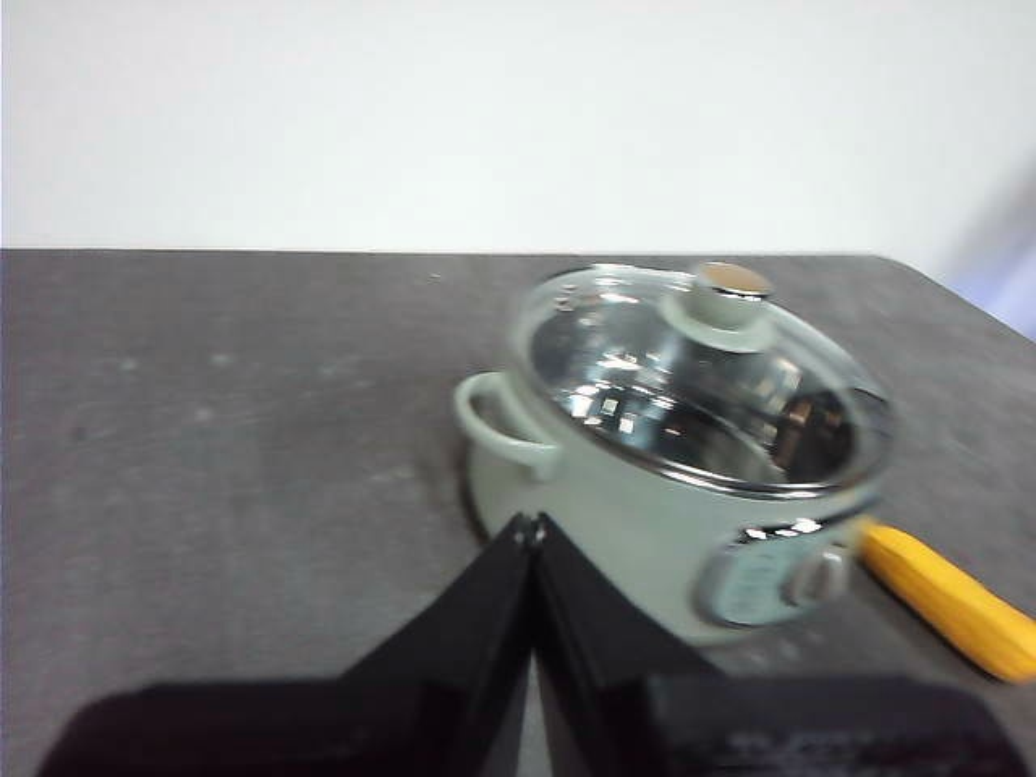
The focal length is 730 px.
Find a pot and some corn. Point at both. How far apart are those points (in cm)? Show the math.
Pot: pixel (682, 471), depth ≈ 35.3 cm
Corn: pixel (951, 599), depth ≈ 48.0 cm
Gap in the image plane ≈ 22.2 cm
Depth gap = 48.0 − 35.3 = 12.7 cm
Total distance = √(gap in the image plane² + depth gap²) = √(22.2² + 12.7²) = 25.6 cm
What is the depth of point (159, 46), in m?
0.617
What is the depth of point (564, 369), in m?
0.508
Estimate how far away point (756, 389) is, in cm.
52.9
